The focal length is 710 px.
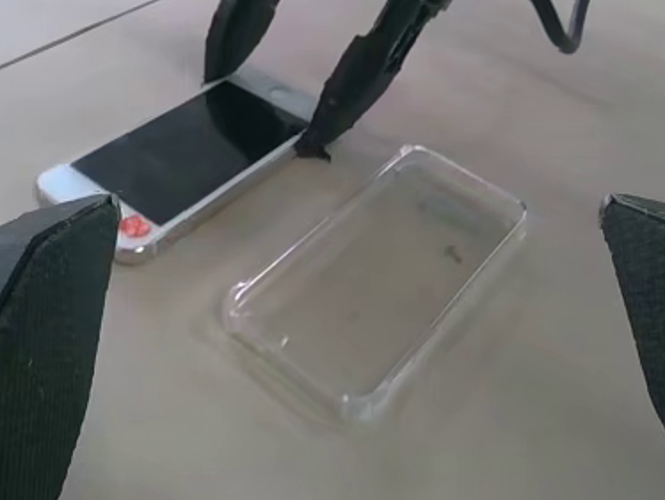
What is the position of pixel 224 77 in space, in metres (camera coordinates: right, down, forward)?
(-0.048, -0.077, 0.304)

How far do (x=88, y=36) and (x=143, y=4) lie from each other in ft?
0.131

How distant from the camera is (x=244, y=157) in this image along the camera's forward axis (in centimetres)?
27.1

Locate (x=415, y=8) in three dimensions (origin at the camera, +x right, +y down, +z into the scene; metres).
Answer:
(0.030, -0.088, 0.251)

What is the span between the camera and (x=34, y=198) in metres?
0.239

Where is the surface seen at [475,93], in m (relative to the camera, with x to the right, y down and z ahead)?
(0.068, -0.075, 0.333)

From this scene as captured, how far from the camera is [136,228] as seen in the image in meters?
0.237

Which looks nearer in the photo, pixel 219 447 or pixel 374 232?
pixel 219 447

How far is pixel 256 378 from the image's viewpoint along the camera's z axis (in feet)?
0.693

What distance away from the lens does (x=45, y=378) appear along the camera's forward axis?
73 mm

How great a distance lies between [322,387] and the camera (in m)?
0.212

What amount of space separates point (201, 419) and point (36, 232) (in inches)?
5.24

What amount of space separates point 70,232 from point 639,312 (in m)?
0.071

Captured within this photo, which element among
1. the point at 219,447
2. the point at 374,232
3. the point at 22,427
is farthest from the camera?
the point at 374,232

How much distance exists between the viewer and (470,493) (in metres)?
0.197

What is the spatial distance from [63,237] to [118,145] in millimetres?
196

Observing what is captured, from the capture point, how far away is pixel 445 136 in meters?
0.308

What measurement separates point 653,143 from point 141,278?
24.0 cm

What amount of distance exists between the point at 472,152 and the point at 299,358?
0.437 feet

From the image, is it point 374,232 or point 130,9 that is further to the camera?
point 130,9

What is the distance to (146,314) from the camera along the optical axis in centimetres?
22.1

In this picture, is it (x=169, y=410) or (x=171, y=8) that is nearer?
(x=169, y=410)

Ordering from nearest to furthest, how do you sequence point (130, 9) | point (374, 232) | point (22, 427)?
point (22, 427) < point (374, 232) < point (130, 9)
